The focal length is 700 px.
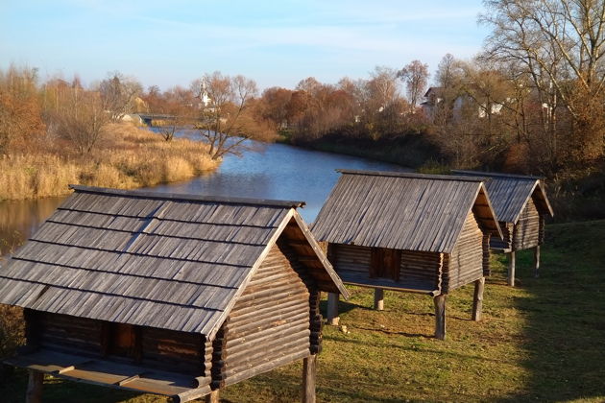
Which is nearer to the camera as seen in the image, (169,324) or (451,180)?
(169,324)

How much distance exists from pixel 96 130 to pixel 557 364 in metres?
34.0

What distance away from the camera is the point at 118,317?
8.82 m

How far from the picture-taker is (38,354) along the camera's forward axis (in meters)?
10.2

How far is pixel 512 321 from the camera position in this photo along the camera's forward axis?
17.8m

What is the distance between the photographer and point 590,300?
20.1 m

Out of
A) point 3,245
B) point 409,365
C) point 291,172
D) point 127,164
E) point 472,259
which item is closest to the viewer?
point 409,365

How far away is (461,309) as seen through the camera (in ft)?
62.3

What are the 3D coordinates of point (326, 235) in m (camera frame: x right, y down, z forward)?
(0.56, 0.78, 16.05)

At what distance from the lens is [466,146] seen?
165ft

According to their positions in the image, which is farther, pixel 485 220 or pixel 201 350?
pixel 485 220

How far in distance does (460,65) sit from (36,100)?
35167 millimetres

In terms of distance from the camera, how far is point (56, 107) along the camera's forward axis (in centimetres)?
4712

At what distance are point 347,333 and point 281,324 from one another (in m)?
6.36

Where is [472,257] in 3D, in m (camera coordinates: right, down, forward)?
(4.15, 1.37, 17.16)

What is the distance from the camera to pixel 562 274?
23.8 metres

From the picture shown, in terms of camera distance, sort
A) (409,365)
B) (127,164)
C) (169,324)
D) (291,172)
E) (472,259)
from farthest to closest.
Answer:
(291,172) > (127,164) > (472,259) > (409,365) > (169,324)

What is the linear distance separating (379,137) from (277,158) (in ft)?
47.3

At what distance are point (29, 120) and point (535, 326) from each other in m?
31.3

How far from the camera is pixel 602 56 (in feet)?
135

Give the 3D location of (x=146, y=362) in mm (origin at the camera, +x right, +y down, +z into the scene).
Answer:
(-2122, 2187, 9570)

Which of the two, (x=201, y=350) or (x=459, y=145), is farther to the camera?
(x=459, y=145)

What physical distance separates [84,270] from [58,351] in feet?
4.77
